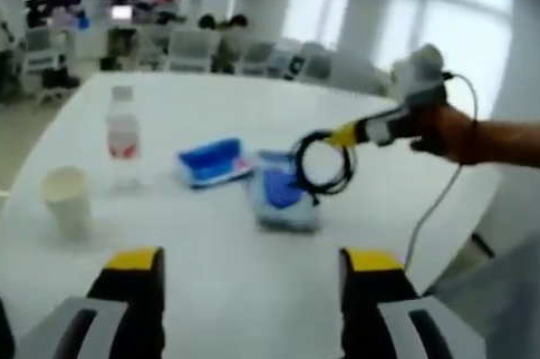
Keeping the blue tissue pack at 217,163 visible while masking the paper cup at 63,187, from which side of the image should a card slide in: left or right?
left
Suppose a hand passes sideways just in front of the lens, blocking the blue tissue pack at 217,163 earlier than the paper cup at 63,187. From which side, left or right, did it enter?
right
